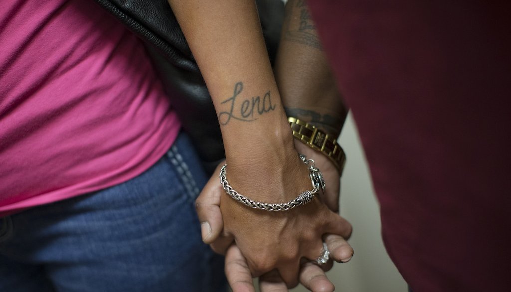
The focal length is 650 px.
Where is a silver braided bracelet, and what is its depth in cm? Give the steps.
Position in the image: (282, 206)
Edges: (229, 195), (324, 186)
Size in the image = sqrt((324 - 229)^2 + (195 - 186)^2) = 95 px
Physical size ≈ 6.7 cm
Depth = focal length * physical size / size in the image = 650 * 6.7 / 95 = 45.8 cm
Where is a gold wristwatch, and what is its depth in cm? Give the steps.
Position in the image: (319, 142)
Edges: (288, 118), (345, 162)
Size in the image = sqrt((345 - 288)^2 + (162 - 118)^2) = 72 px
Physical size ≈ 5.5 cm
Depth = focal length * physical size / size in the image = 650 * 5.5 / 72 = 49.7 cm
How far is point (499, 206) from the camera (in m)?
0.32
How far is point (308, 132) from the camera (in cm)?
49.1
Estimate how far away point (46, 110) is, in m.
0.45
